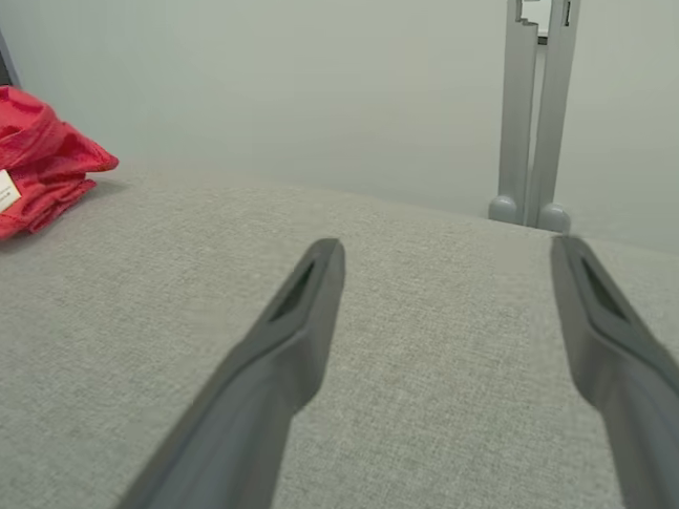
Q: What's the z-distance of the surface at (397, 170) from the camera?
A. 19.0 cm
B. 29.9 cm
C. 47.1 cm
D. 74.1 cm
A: D. 74.1 cm
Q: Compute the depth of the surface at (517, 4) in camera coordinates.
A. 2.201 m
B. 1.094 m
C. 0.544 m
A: C. 0.544 m
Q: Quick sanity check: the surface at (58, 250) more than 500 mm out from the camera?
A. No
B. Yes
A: A. No
